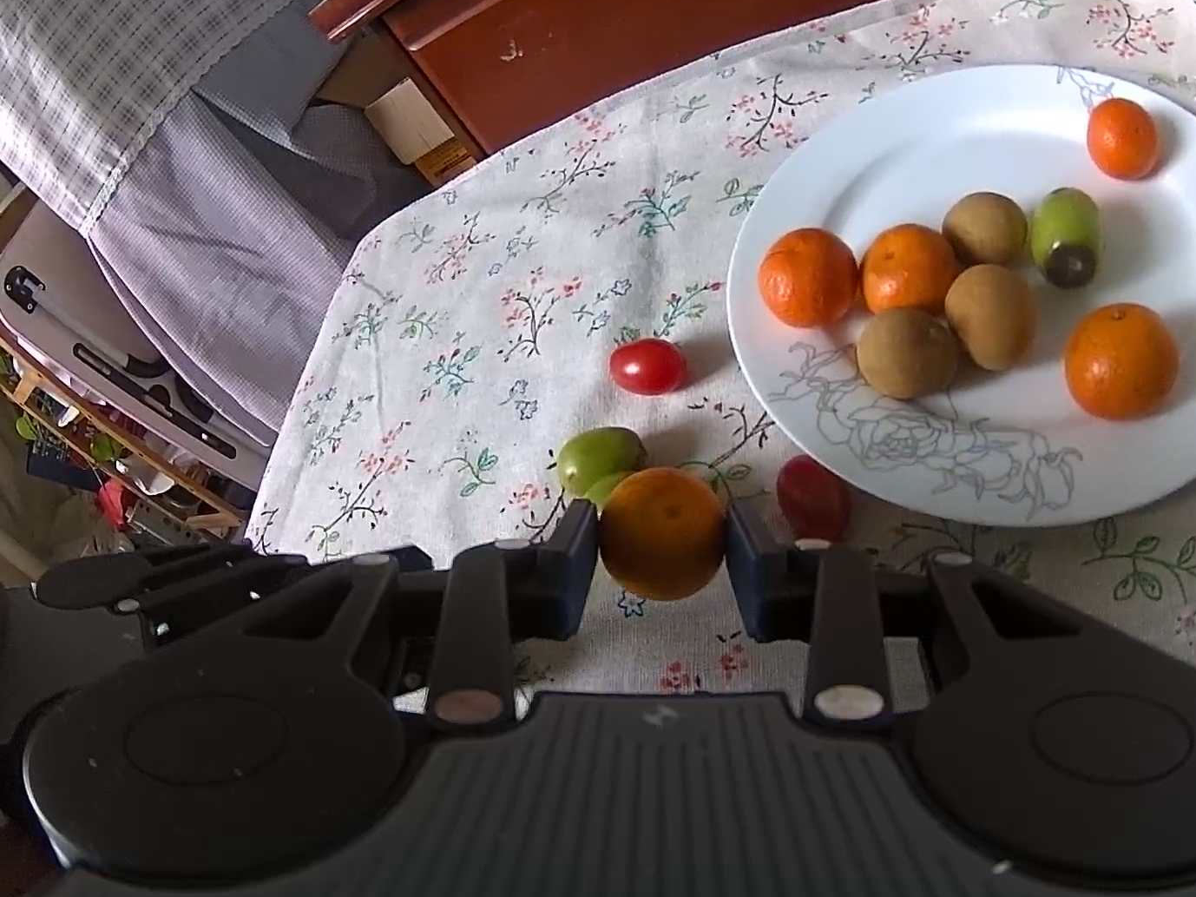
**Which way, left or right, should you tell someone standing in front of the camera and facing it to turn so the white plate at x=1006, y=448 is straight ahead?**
left

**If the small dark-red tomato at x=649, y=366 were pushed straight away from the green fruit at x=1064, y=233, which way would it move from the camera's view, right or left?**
left

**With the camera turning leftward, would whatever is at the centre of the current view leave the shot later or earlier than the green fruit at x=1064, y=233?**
later

